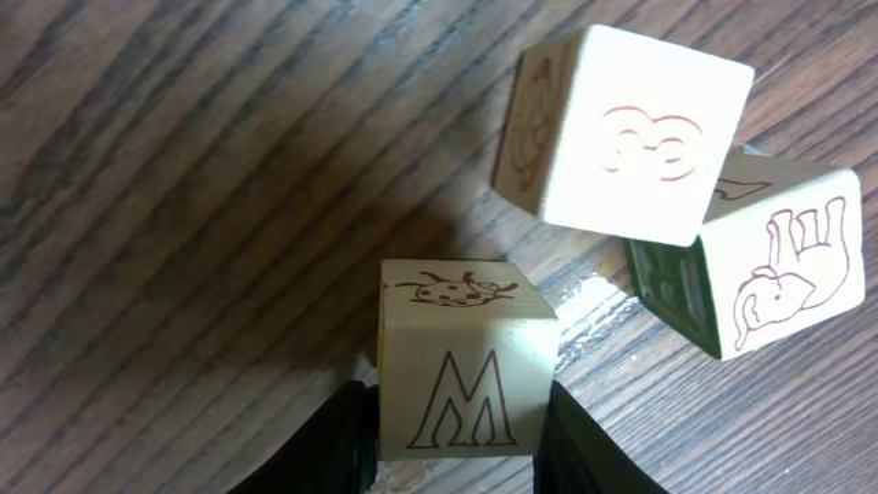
> Using the camera axes x forward, y right, z down, what are the x, y, z coordinates of the brown drawing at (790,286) in cm?
8.2, 6.5, 0.7
